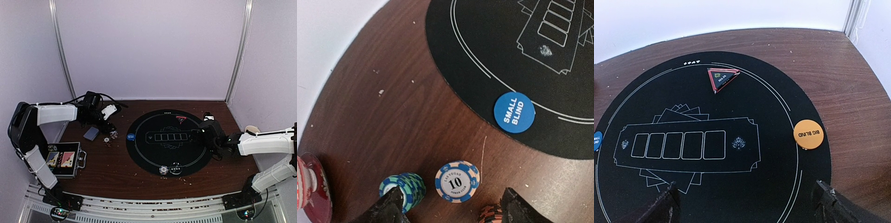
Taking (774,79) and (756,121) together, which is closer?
(756,121)

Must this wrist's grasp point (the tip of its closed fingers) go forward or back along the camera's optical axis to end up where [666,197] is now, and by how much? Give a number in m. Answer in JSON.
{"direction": "back", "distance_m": 0.017}

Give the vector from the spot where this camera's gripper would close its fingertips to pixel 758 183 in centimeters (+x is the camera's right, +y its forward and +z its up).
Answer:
(1.7, 10.0, -4.2)

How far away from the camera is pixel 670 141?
23.5 centimetres

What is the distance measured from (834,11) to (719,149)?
1.707 feet

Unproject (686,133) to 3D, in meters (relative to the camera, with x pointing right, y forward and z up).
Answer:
(-0.095, 0.242, -0.038)

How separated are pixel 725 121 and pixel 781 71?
0.156m

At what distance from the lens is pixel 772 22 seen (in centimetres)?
43.1

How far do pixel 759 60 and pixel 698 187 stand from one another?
0.272m

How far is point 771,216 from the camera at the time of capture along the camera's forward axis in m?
0.166

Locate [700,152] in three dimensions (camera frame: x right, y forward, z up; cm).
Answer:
(-6.5, 22.3, -6.3)

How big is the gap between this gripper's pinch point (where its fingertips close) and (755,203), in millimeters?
108

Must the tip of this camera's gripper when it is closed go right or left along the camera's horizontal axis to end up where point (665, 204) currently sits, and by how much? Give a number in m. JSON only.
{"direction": "left", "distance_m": 0.047}

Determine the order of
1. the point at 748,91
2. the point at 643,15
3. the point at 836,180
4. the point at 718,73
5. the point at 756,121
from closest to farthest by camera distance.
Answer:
the point at 836,180, the point at 756,121, the point at 748,91, the point at 718,73, the point at 643,15

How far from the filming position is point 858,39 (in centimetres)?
39.9

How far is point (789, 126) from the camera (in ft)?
0.775

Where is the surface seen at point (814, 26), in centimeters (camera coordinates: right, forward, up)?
(22.9, 43.0, 27.5)

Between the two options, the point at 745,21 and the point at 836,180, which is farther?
the point at 745,21

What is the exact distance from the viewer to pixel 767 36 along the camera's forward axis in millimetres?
390

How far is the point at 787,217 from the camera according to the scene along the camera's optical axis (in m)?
0.163

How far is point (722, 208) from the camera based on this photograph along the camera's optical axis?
0.176 meters

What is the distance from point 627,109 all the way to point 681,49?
0.218 meters

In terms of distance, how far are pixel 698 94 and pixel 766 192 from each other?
205 millimetres

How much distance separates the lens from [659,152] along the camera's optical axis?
0.225 meters

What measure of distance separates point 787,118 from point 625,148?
29.8 cm

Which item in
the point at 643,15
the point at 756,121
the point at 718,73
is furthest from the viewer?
the point at 643,15

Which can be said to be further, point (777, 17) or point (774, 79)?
point (777, 17)
